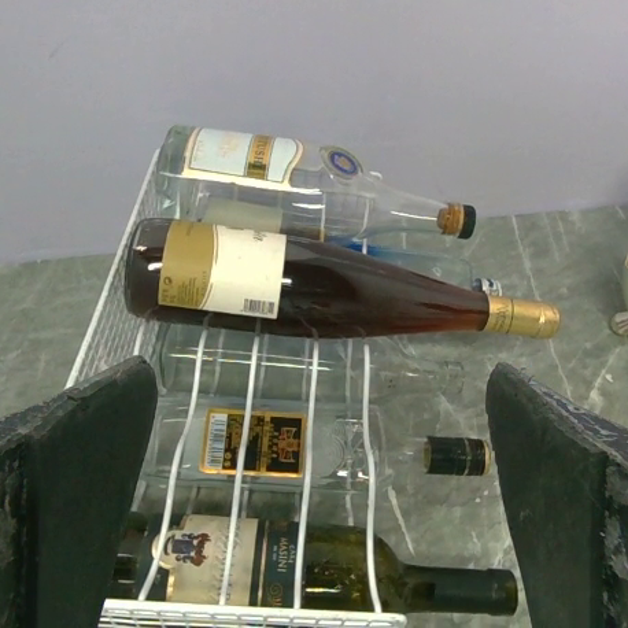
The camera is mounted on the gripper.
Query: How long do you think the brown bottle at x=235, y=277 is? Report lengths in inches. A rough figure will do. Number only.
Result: 13
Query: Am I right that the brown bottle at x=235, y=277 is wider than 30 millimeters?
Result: Yes.
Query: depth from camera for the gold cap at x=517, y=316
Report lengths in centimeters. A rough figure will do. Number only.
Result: 45
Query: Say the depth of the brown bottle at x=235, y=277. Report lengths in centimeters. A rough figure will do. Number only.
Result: 40
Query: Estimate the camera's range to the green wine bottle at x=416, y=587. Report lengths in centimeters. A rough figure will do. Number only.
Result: 39
